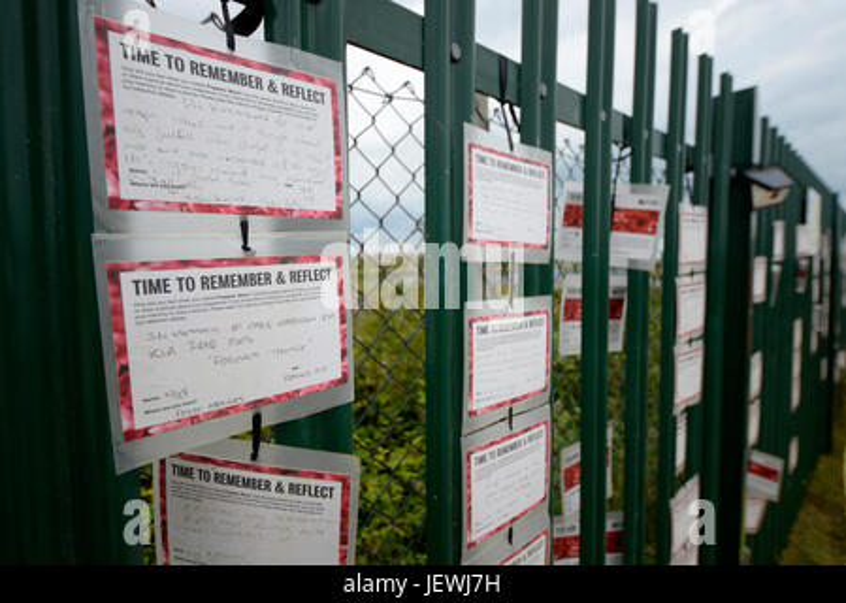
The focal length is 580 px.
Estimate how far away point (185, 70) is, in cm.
45.4
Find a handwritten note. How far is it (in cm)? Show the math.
Position in the image: (217, 132)
Opposite edges: (102, 97), (340, 168)
Span in pixels = sqrt((340 - 102)**2 + (168 - 97)**2) = 248 px
Actual span ~ 19.9 cm
Distance = focal length * actual span / span in pixels = 580 * 19.9 / 248 = 46.5 cm
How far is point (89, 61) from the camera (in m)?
0.418
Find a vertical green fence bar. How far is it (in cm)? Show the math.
Position in the image: (671, 287)
Opposite edges: (660, 562), (679, 31)
Span in pixels = sqrt((679 - 660)**2 + (562 - 31)**2) = 531 px
Actual span ~ 99.0 cm
Distance = focal length * actual span / span in pixels = 580 * 99.0 / 531 = 108.1 cm
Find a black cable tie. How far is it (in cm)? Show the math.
Position in the image: (502, 97)
Opposite edges: (500, 55), (511, 151)
Span in pixels = sqrt((511 - 500)**2 + (151 - 55)**2) = 97 px
Actual span ~ 11.9 cm
Distance = focal length * actual span / span in pixels = 580 * 11.9 / 97 = 71.2 cm
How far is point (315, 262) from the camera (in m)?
0.527
